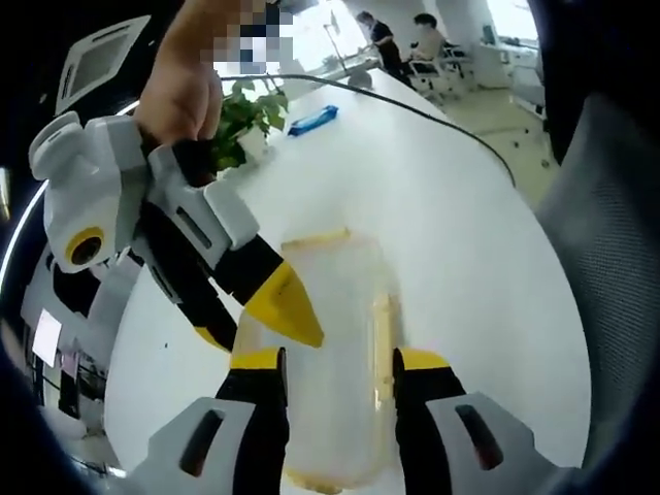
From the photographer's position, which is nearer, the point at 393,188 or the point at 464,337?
the point at 464,337

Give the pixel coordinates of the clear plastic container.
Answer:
(335, 309)

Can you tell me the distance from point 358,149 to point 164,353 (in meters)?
0.56

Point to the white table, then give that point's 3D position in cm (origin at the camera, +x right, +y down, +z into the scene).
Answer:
(454, 236), at (12.1, -1.1, 20.2)

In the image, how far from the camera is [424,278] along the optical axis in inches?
7.51

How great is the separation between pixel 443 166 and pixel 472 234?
0.427 ft

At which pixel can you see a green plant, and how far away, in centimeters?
(241, 114), 48.6 centimeters

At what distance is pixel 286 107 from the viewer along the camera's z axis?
24.68 inches

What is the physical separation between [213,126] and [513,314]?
0.893 feet

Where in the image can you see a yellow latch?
[383, 331]

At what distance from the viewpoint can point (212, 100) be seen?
0.10m

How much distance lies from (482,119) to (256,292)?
2560mm

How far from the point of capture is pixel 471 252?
0.18 meters

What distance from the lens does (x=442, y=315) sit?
0.16m

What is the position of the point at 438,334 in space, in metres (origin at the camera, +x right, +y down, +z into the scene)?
(0.083, 0.071, 0.155)

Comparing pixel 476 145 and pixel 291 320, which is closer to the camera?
pixel 291 320

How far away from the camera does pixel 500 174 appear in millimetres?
219

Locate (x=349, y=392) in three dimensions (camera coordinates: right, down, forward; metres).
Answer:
(0.010, 0.121, 0.154)

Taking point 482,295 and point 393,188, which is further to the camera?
point 393,188

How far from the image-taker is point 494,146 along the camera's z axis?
4.329ft

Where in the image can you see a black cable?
(430,118)

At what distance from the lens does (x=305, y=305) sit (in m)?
0.10
